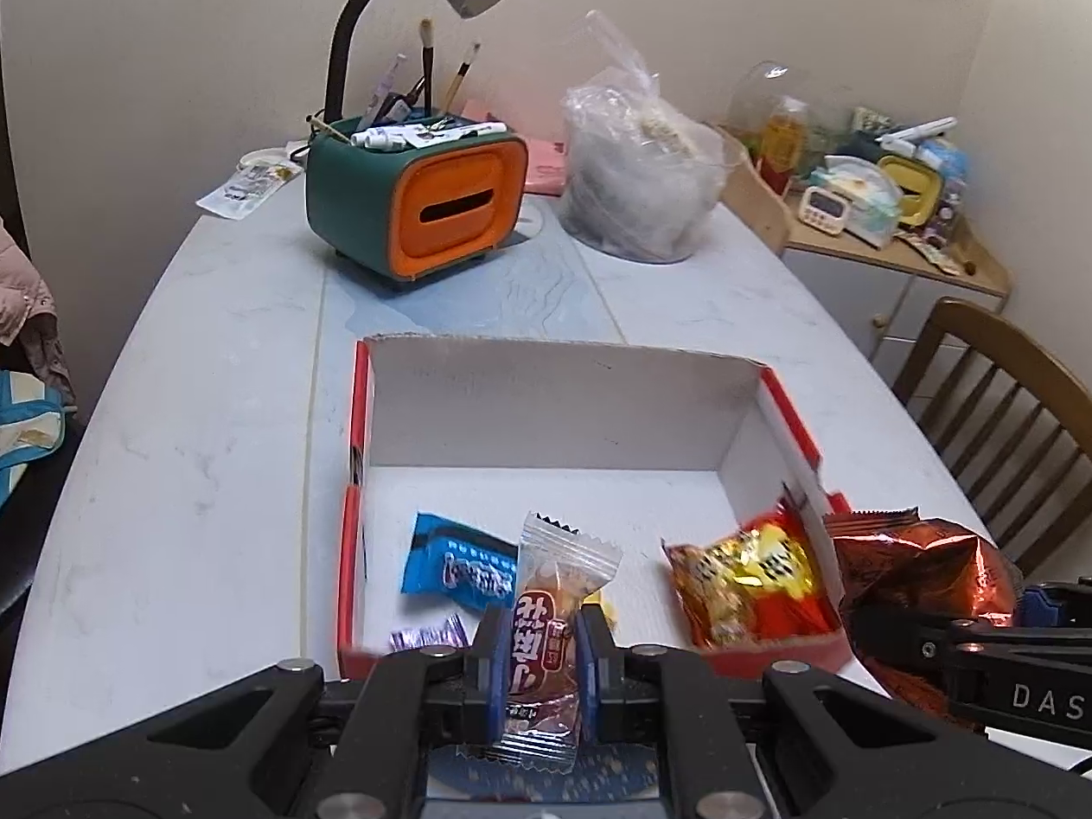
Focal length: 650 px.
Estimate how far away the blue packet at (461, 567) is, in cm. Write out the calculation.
Physical span ≈ 4.6 cm
Opposite edges: (452, 601), (473, 527)
Apparent span = √((473 - 452)² + (601 - 527)²) = 77 px
Depth = focal length · physical span / apparent span = 650 · 4.6 / 77 = 38.8 cm
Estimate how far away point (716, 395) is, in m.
0.45
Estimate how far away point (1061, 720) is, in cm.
11.1
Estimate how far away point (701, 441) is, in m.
0.48
